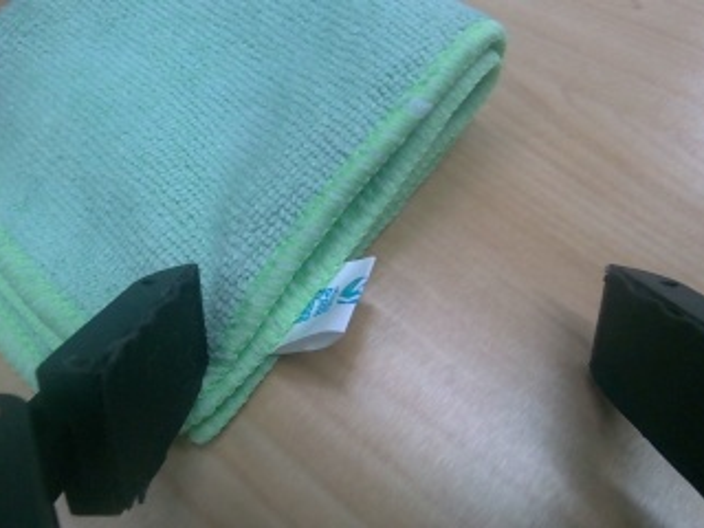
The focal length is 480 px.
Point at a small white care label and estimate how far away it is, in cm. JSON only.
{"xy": [333, 309], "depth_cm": 8.8}
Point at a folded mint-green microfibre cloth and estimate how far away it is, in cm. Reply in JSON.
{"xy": [212, 152], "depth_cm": 10.0}
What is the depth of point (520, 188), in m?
0.123
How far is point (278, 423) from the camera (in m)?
0.098
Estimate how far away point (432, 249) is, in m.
0.115
